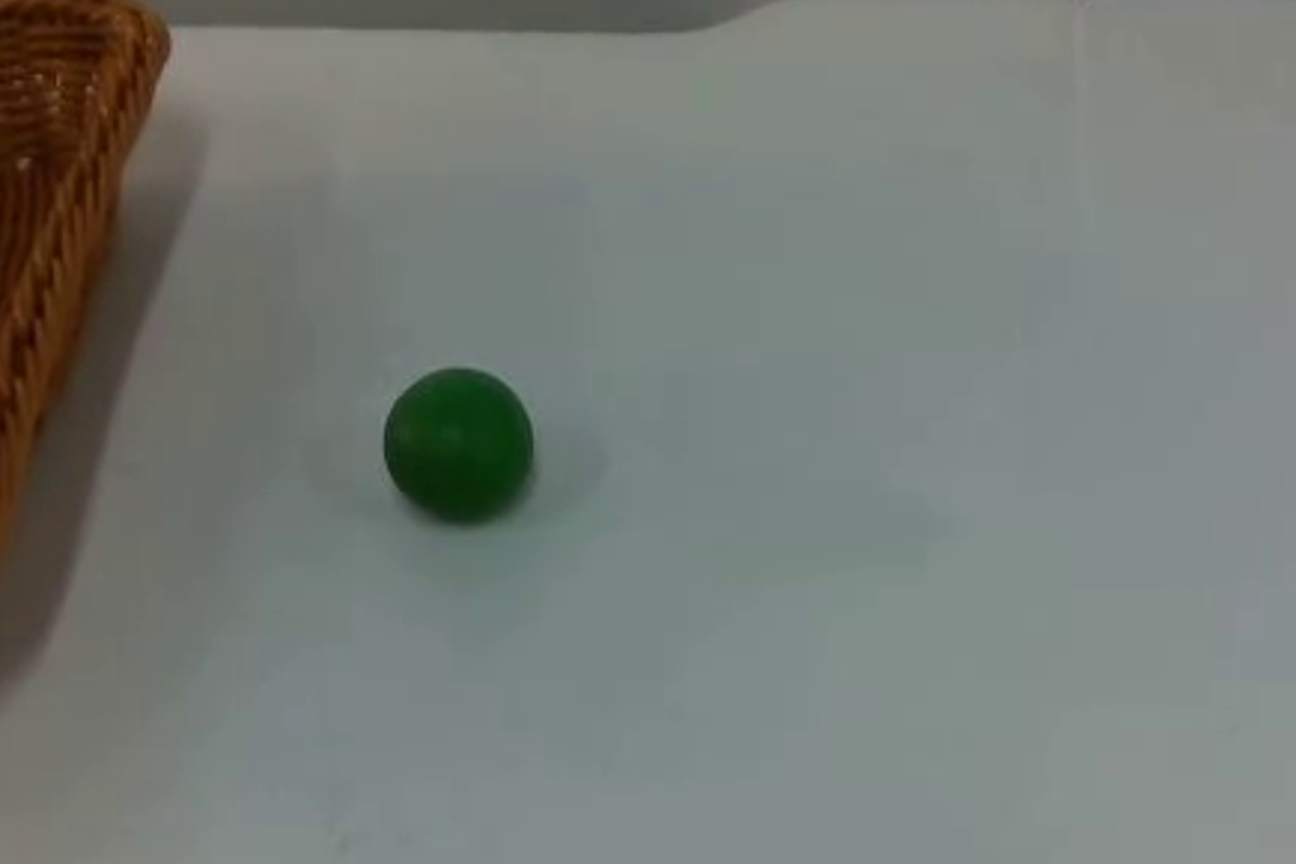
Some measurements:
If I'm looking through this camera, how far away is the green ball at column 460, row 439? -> It's about 526 mm away.
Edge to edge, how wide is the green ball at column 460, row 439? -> 43 mm, roughly.
